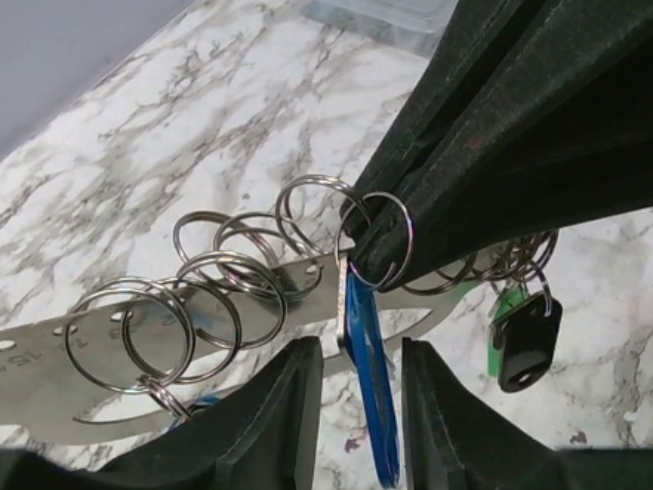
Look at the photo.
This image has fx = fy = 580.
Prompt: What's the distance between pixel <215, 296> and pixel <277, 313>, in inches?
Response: 0.6 in

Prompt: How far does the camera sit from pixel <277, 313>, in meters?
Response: 0.127 m

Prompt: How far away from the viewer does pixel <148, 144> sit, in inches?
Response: 23.4 in

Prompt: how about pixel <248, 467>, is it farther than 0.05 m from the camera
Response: Yes

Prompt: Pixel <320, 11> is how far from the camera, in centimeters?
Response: 64.8 cm

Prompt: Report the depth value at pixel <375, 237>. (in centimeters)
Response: 12.0 cm

